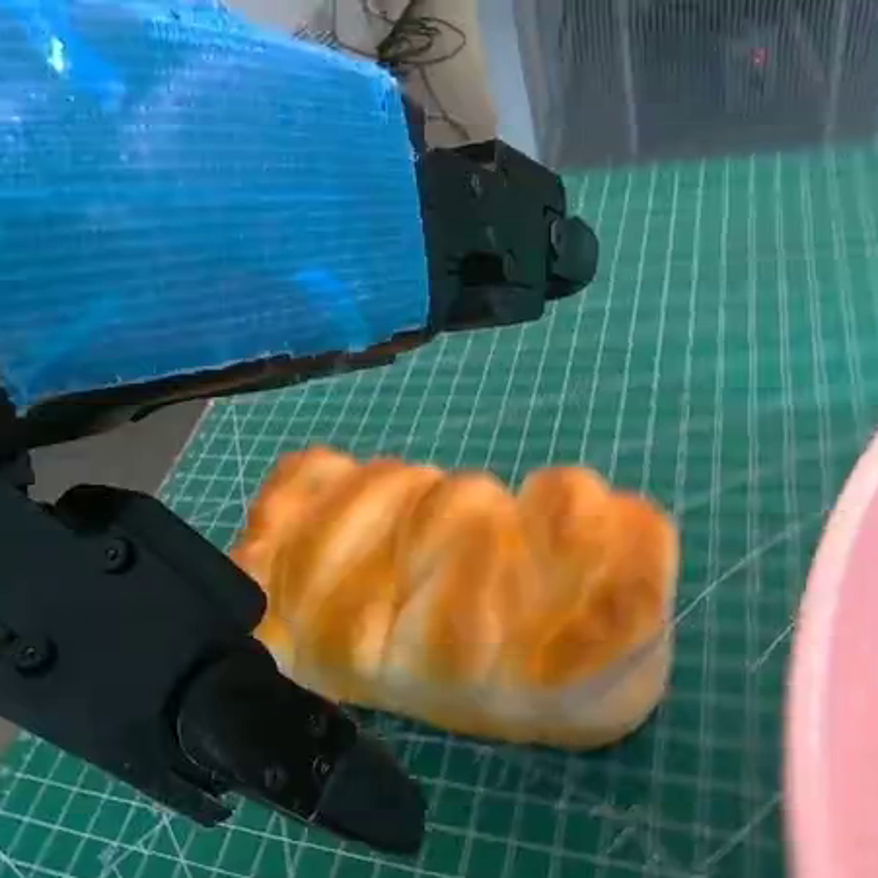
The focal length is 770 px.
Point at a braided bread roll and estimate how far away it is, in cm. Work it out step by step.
Position in the image: (452, 602)
Edge pixels: (442, 726), (461, 474)
Apparent span = √((461 - 442)² + (726 - 474)²) = 253 px
Real span ≈ 5.8 cm
Distance = focal length × real span / apparent span = 770 × 5.8 / 253 = 17.7 cm
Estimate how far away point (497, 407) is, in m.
0.255
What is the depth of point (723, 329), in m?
0.252
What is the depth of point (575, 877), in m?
0.157
